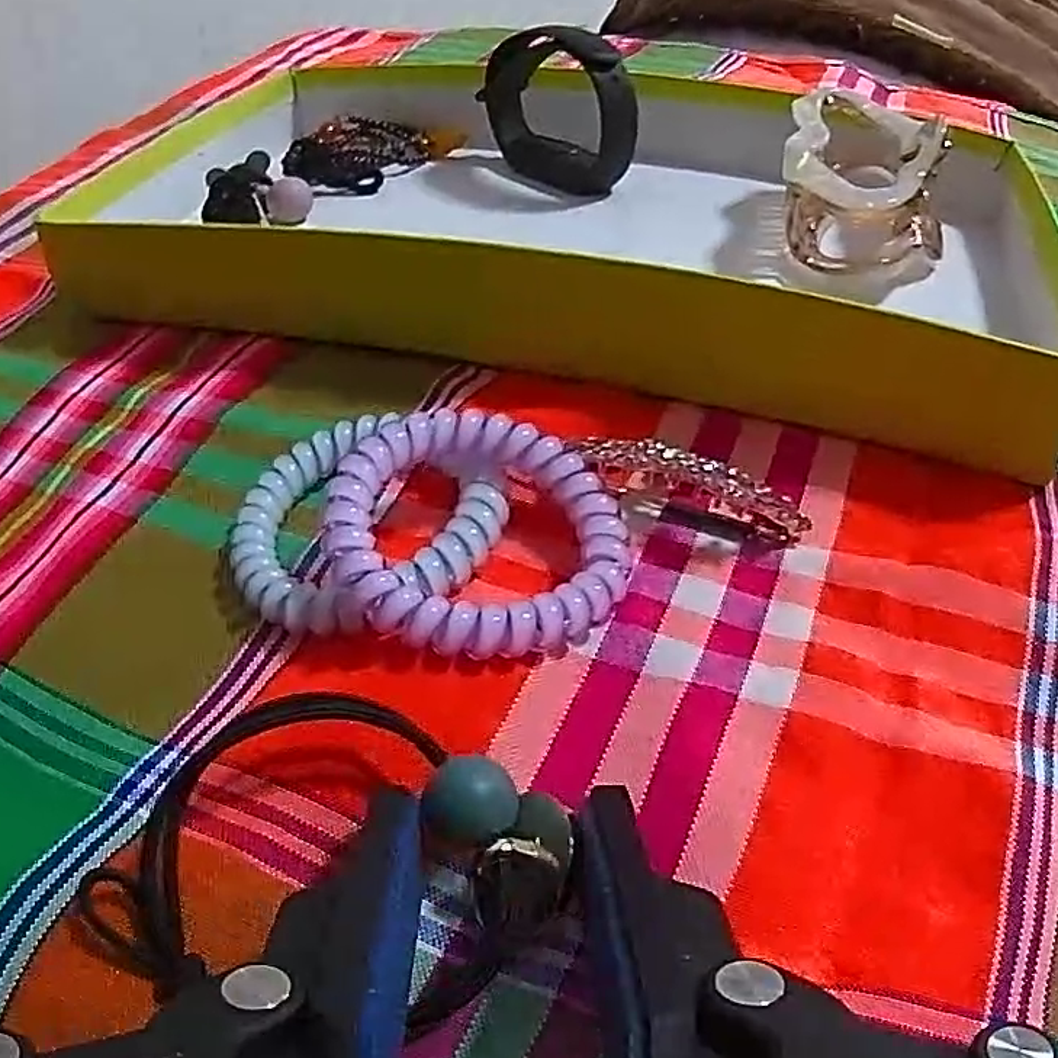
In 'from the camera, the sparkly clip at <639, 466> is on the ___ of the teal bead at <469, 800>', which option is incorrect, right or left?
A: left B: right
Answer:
A
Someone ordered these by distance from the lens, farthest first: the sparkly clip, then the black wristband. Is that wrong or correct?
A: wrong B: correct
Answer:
A
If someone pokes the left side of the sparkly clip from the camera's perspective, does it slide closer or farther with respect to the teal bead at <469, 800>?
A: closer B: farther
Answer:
B
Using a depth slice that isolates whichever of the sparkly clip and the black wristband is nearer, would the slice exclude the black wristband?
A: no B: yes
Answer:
B
